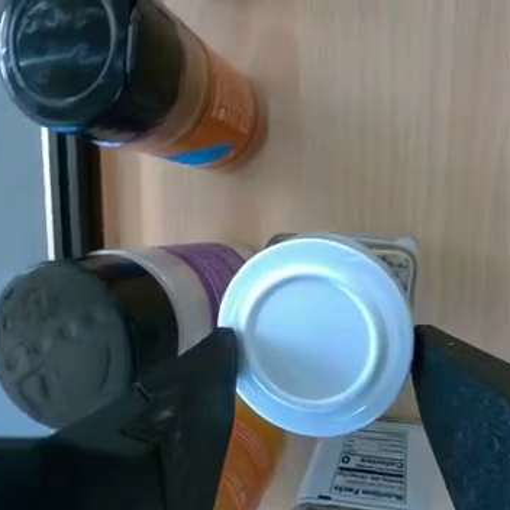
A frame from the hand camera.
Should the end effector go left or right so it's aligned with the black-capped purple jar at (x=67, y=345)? left
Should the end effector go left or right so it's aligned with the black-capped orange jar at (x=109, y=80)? left
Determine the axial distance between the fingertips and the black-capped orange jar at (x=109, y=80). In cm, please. 2.5 centimeters
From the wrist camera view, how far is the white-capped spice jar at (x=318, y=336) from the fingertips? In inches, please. 0.4 inches
